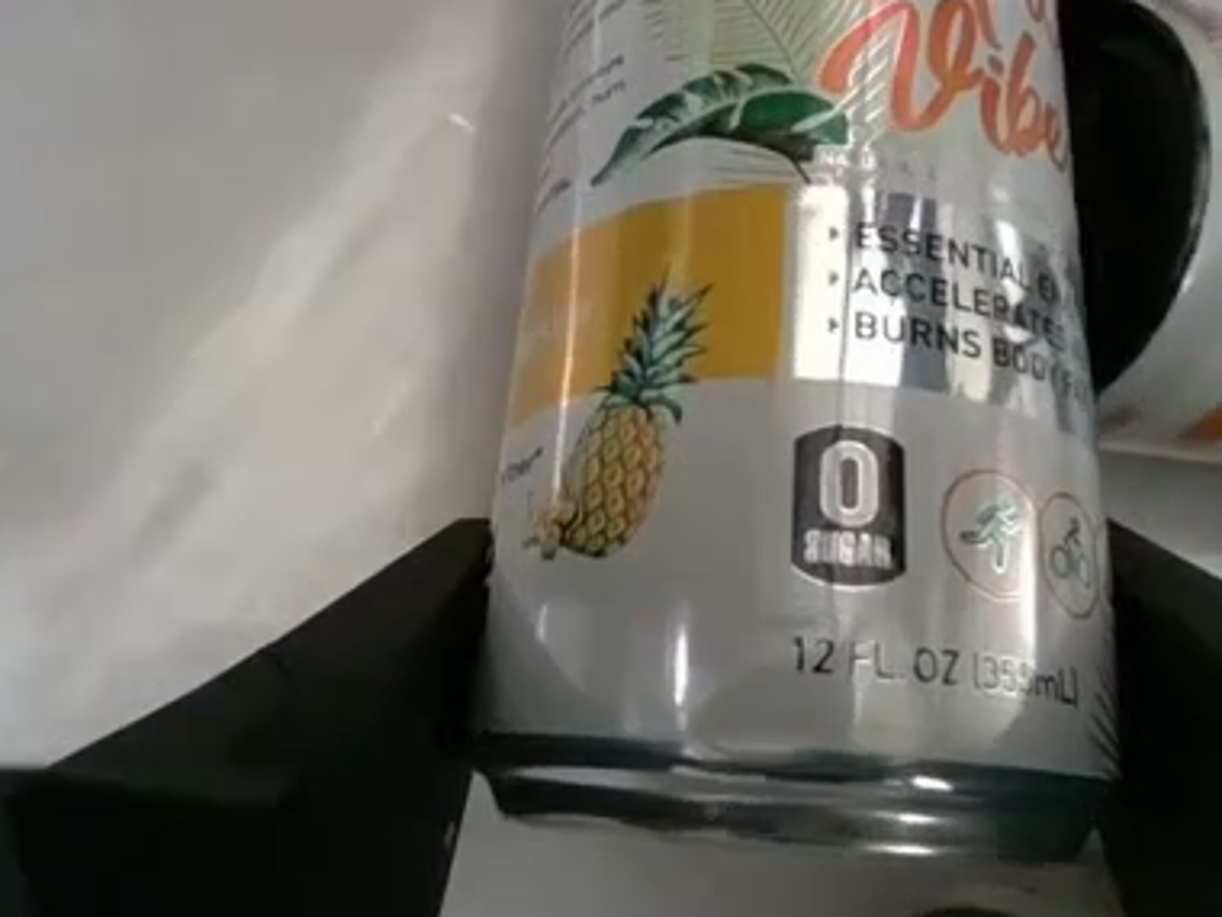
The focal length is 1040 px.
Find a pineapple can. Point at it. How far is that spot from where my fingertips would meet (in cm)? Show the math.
Where the fingertips would meet: at (742, 562), depth ≈ 11.0 cm
Pineapple can: at (795, 342), depth ≈ 8.4 cm
Forward = object depth - fingertip depth = 8.4 - 11.0 = -2.6 cm
Right of the fingertips ≈ 0.2 cm
Down from the fingertips ≈ -2.2 cm
Total distance = sqrt(forward^2 + right^2 + down^2) = sqrt((-2.6)^2 + 0.2^2 + (-2.2)^2) = 3.4 cm
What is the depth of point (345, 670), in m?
0.072
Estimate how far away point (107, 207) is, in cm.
12.7
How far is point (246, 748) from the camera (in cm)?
6.1
